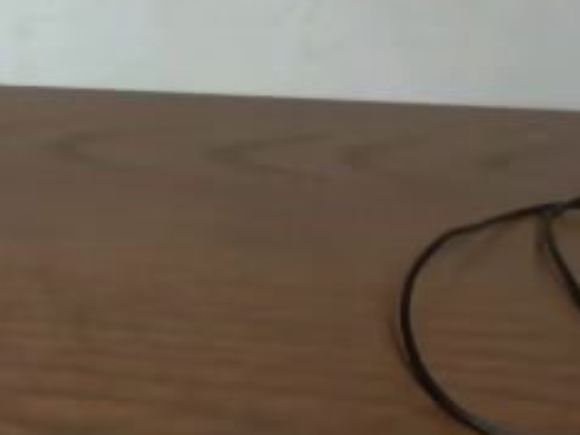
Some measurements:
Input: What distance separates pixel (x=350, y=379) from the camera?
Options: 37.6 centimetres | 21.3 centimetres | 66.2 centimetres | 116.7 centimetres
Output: 37.6 centimetres
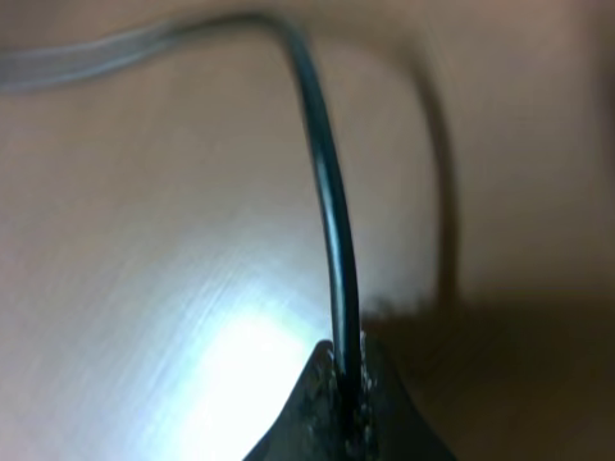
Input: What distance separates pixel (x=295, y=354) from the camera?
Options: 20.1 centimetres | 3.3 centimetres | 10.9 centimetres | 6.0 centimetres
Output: 10.9 centimetres
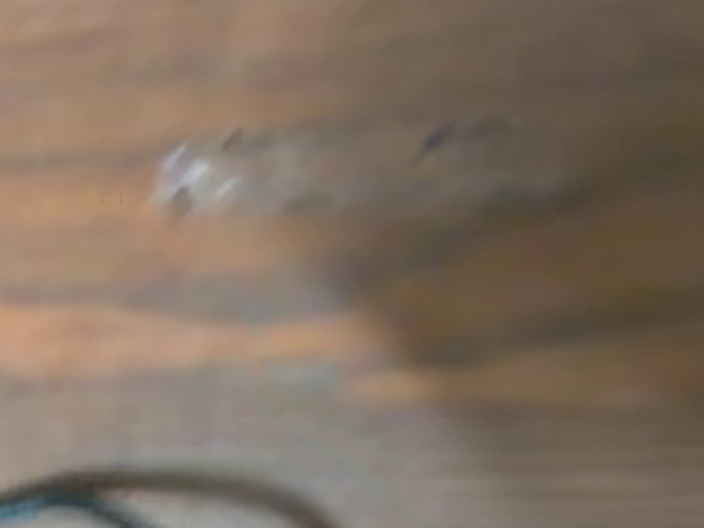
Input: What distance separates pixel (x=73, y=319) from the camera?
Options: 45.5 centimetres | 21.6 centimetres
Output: 21.6 centimetres
